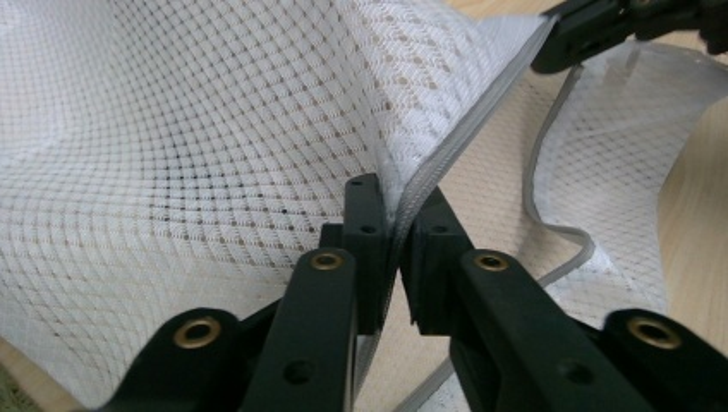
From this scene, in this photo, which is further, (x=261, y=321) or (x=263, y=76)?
(x=263, y=76)

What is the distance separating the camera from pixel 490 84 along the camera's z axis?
111 millimetres

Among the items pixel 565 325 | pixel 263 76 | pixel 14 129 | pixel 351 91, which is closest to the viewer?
pixel 565 325

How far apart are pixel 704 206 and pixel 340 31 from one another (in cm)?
25.9

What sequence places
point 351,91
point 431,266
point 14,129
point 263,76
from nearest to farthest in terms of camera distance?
point 431,266 < point 351,91 < point 263,76 < point 14,129

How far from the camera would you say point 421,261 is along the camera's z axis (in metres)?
0.082

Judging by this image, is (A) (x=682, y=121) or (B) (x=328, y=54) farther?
(A) (x=682, y=121)

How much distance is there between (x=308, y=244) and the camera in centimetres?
13.6

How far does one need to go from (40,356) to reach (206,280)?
9.3cm

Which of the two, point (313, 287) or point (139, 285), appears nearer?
point (313, 287)

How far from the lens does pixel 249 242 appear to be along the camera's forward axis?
142 millimetres

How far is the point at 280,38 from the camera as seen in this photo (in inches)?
5.83

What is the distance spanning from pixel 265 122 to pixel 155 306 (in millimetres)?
91

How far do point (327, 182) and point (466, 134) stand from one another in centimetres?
5.5

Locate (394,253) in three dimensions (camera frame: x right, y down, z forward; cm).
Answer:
(0.7, 1.1, 8.9)

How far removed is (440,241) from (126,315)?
5.96 inches

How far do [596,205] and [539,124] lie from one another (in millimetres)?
68

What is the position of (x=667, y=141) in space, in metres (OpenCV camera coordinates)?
(0.204, -0.044, 0.249)

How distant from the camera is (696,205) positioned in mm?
237

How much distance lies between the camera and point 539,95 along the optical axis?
0.903 ft

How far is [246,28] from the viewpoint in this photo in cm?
15.9

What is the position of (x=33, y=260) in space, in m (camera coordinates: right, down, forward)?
(-0.149, 0.024, 0.167)

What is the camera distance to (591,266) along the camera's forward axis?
20.6cm
